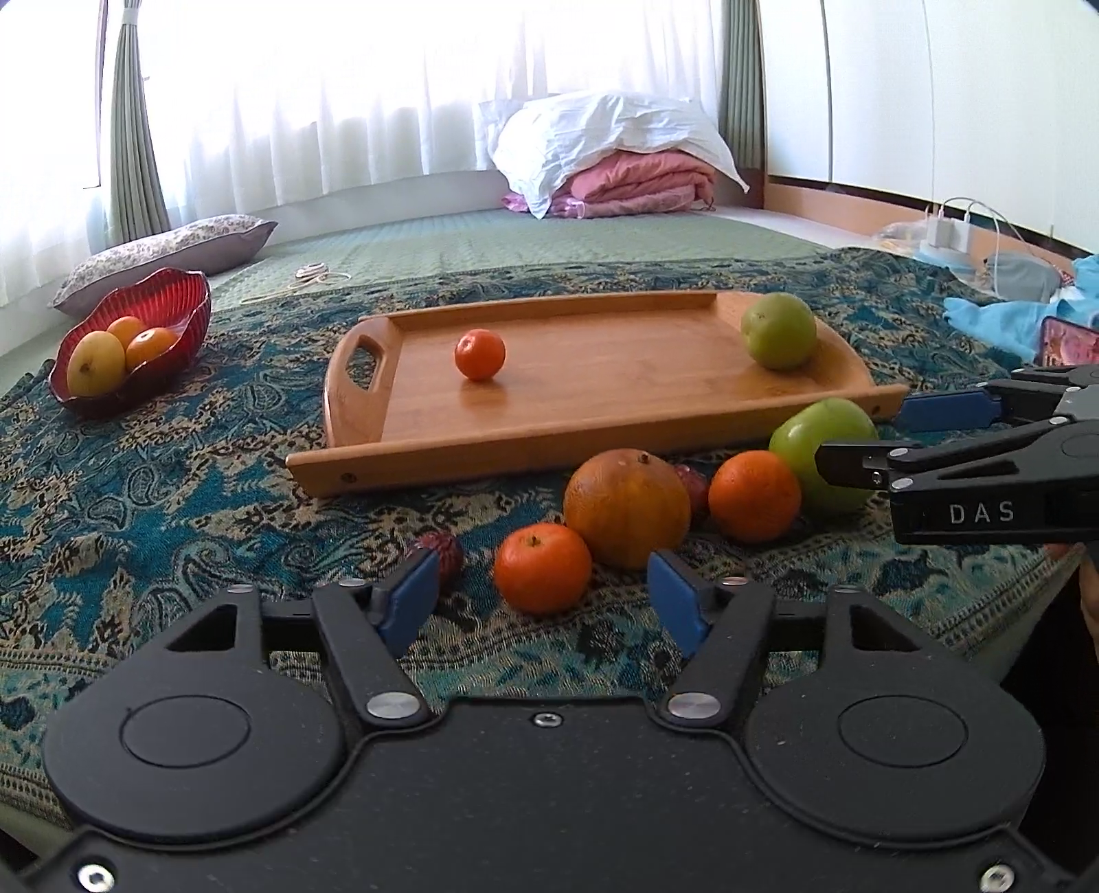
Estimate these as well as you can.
- Would a gripper entering from the right border of the photo reach the pillow @ x=172, y=254 sooner than one entering from the left border?
- no
- If this photo were printed on thin paper and viewed from the printed side, on which side would the green apple be: right or left?
- right
- With x increasing rightward in the image, would sorting the list [the small tangerine @ x=480, y=354, the green apple] by ascending x leave it unchanged?
- yes
